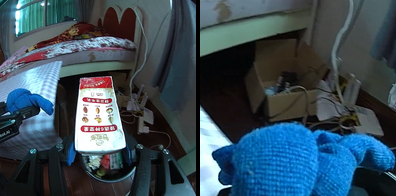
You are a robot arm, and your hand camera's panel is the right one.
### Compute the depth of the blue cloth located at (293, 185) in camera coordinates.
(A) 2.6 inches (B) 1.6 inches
(A)

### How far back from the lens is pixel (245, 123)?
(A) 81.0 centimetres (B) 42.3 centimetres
(A)

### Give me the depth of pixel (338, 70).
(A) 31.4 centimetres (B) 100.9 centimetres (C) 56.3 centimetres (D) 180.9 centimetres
(B)

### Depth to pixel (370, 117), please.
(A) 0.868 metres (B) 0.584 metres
(A)

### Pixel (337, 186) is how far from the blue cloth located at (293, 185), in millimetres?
19 millimetres

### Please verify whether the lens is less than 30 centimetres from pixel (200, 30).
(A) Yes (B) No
(B)

